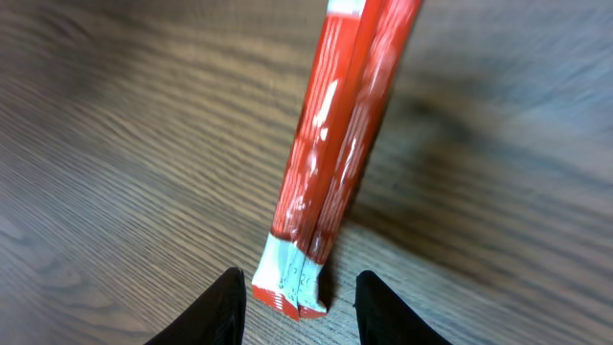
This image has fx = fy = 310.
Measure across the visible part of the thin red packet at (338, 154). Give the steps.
Physical size ≈ 2.6 cm
Opposite edges: (294, 140), (364, 162)
Size in the image = √((364 − 294)² + (162 − 140)²) = 73 px
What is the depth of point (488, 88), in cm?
9.5
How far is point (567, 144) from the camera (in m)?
0.088
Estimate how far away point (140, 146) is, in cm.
16.2
